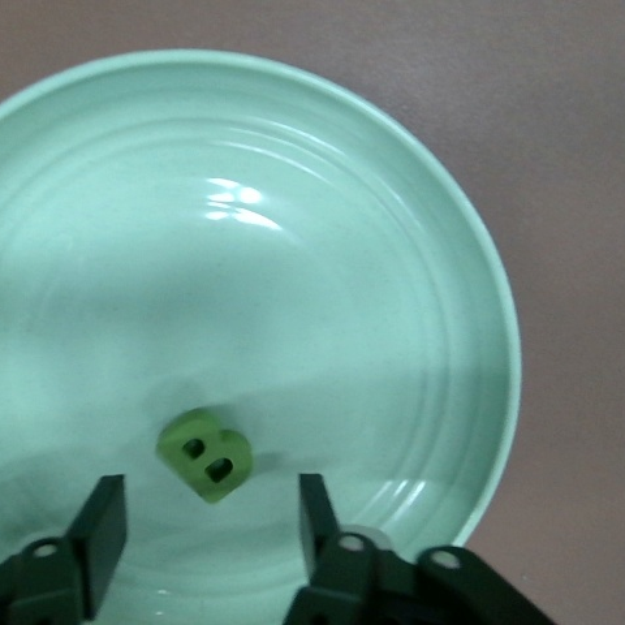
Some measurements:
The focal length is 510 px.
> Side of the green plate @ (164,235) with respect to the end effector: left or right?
left
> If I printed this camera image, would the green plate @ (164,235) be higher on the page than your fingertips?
yes
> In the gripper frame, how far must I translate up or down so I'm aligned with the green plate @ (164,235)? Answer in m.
up by 0.085
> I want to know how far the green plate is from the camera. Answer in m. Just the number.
0.163
